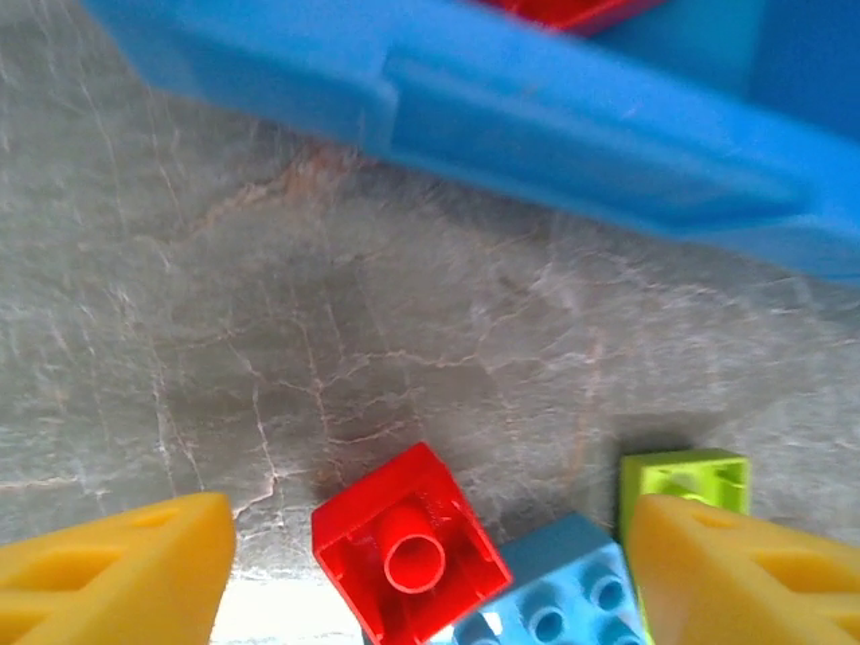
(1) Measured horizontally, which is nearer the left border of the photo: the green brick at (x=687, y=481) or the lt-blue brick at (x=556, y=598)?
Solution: The lt-blue brick
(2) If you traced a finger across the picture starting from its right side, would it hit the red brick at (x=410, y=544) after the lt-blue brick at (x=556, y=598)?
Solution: Yes
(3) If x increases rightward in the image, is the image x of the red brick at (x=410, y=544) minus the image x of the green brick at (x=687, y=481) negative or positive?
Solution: Negative
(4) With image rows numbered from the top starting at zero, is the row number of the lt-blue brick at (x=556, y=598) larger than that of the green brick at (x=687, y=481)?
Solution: Yes
